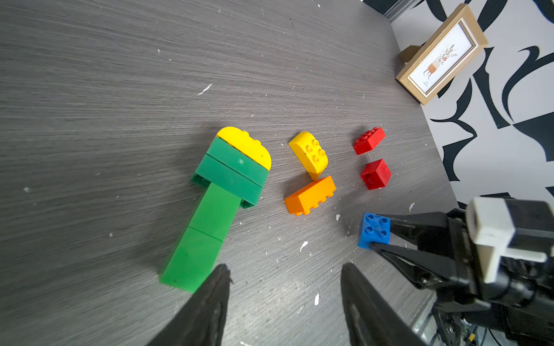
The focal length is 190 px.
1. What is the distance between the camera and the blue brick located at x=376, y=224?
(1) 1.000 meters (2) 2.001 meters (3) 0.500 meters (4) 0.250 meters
4
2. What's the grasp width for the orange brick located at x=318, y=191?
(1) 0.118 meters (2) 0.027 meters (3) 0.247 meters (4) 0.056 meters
2
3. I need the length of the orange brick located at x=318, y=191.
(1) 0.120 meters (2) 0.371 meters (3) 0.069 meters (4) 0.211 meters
3
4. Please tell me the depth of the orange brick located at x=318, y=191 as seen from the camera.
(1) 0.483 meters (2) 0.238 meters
2
